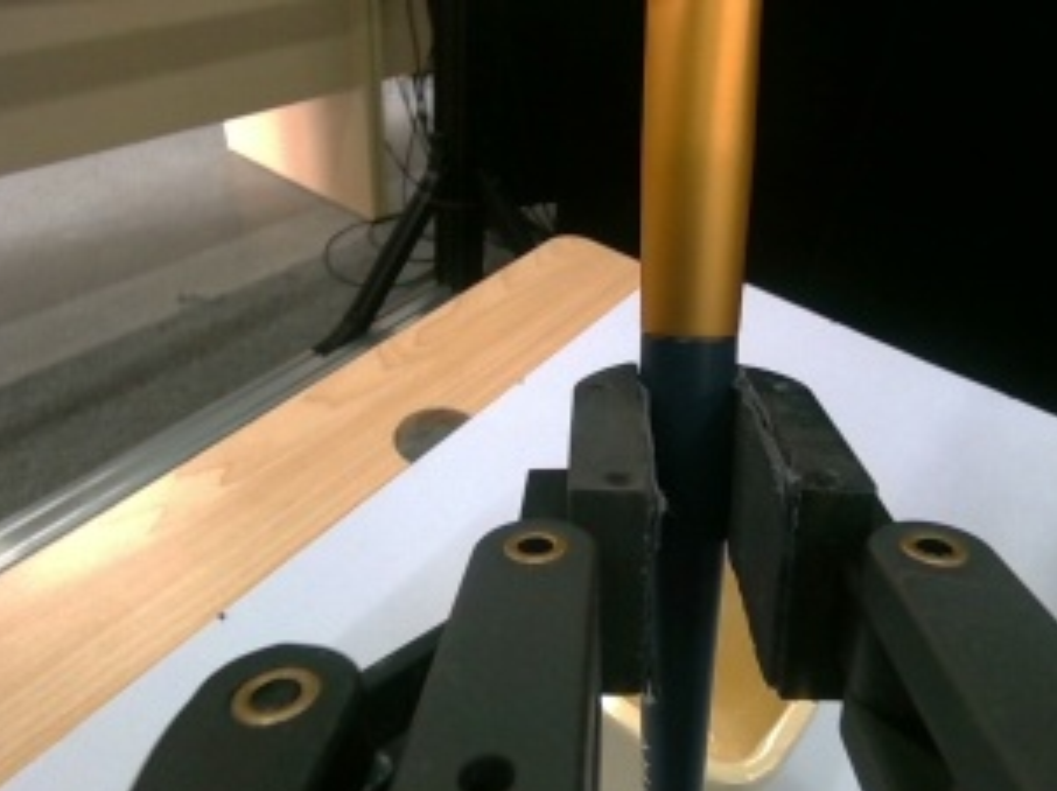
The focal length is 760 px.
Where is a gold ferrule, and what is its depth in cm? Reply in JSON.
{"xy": [677, 61], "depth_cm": 8.8}
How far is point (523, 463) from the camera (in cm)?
39.3
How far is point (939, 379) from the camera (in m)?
0.495
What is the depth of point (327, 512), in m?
0.376
